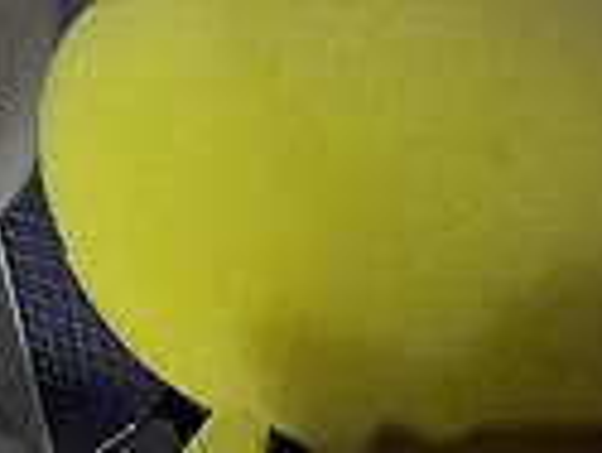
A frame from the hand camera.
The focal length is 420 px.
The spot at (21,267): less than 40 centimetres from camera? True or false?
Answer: False.
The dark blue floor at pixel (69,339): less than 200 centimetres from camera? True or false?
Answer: True.
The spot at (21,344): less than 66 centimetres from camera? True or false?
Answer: False.
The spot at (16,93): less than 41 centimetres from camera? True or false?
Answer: True.
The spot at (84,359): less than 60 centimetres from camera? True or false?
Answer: False.
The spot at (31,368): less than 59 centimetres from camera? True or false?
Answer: False.
